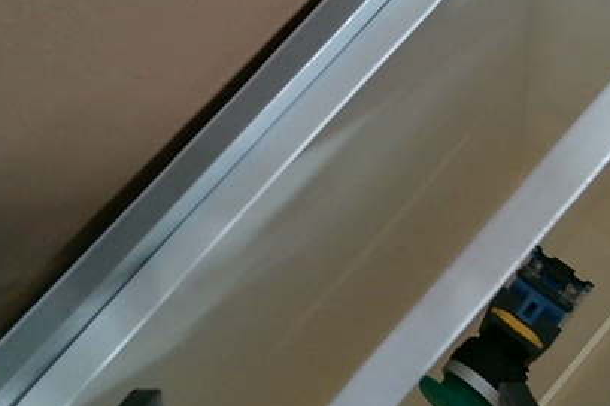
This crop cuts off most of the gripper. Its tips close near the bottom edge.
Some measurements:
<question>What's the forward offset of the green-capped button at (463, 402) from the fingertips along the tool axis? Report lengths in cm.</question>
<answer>around 6.2 cm</answer>
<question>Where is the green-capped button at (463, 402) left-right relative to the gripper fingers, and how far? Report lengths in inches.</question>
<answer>right 1.9 in</answer>
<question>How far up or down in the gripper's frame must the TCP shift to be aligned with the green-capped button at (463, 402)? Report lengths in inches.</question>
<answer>down 1.2 in</answer>
